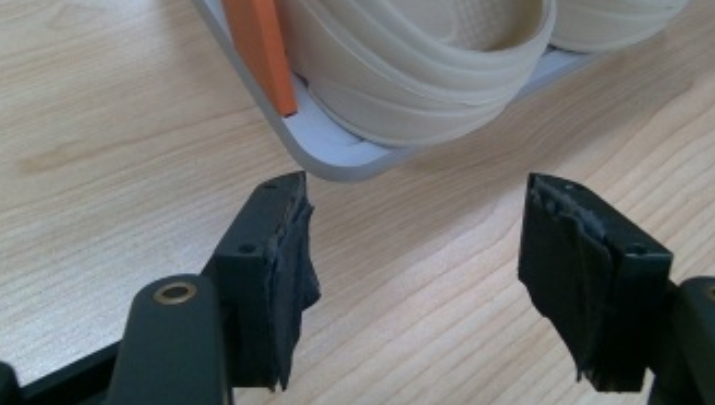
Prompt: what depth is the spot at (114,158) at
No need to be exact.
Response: 0.17 m

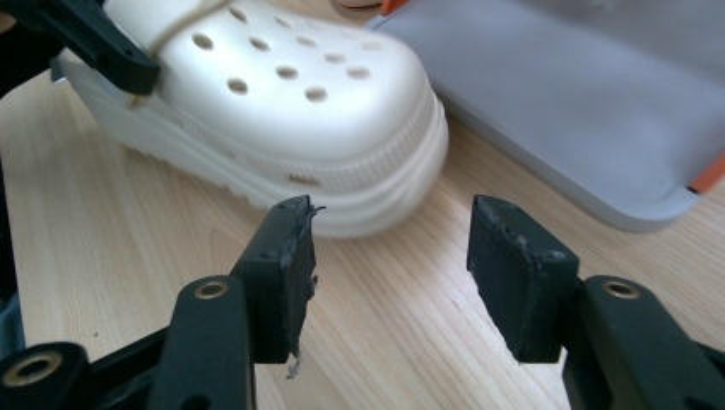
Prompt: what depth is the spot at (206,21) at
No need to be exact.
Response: 0.16 m

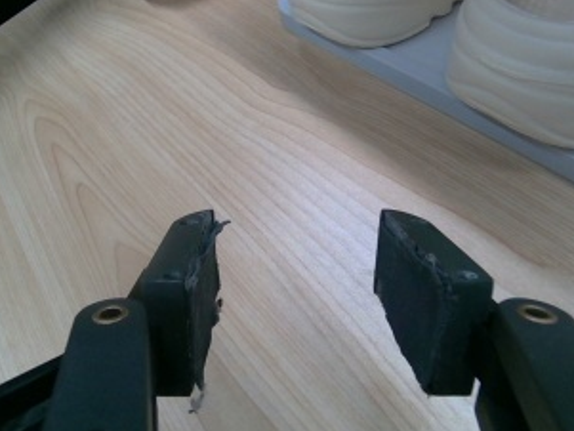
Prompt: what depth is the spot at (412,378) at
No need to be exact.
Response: 0.15 m

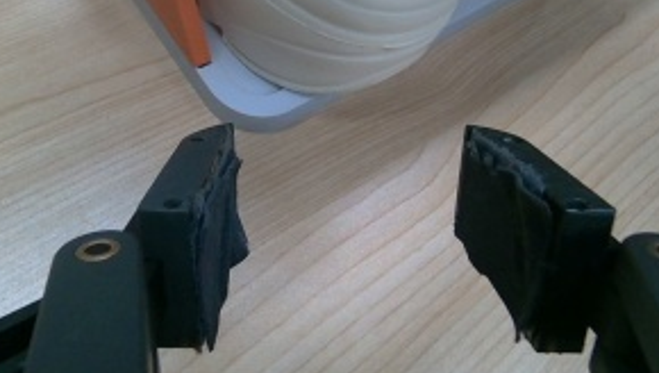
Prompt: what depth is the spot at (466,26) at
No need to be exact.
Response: 0.23 m

